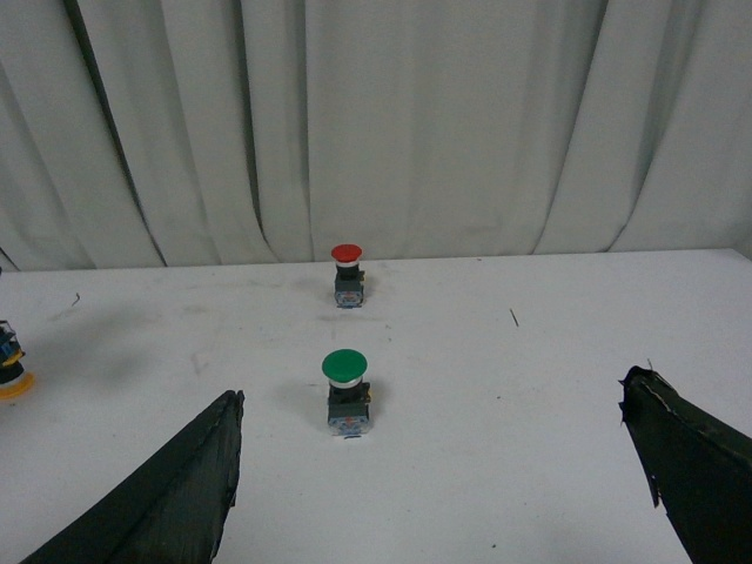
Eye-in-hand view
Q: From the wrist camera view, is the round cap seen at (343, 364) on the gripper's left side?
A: yep
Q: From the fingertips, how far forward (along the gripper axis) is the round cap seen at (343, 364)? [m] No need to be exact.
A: That'd be 0.23 m.
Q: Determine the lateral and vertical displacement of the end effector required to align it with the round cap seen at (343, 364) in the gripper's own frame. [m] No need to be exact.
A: You'd move 0.04 m left and 0.18 m down.
